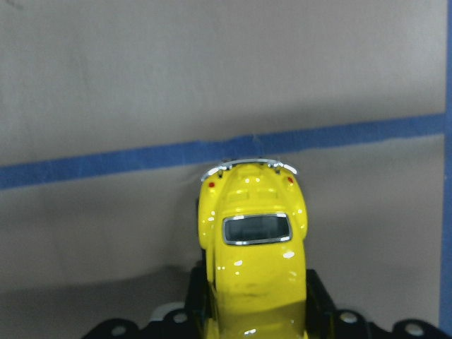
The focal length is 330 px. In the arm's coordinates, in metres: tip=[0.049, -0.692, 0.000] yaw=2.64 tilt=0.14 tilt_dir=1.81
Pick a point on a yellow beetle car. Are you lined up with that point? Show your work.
Yellow beetle car: at (253, 217)
Where the gripper would land: (253, 287)
Gap right in the picture ~ -0.003 m
Gap up in the picture ~ 0.044 m
Picture right, in the arm's axes = (cos(yaw), sin(yaw)) = (cos(2.64), sin(2.64)) = (-0.877, 0.481)
Picture up, in the arm's axes = (-sin(yaw), cos(yaw)) = (-0.481, -0.877)
Move = gap right * picture right + gap up * picture up = -0.003 * (-0.877, 0.481) + 0.044 * (-0.481, -0.877) = (-0.019, -0.040) m
Goal = tip + move = (0.049, -0.692) + (-0.019, -0.040) = (0.030, -0.732) m
Distance to move = sqrt((-0.019)**2 + (-0.040)**2) = 0.044 m
Lined up (within 0.02 m)? 0.044 >= 0.02, so no
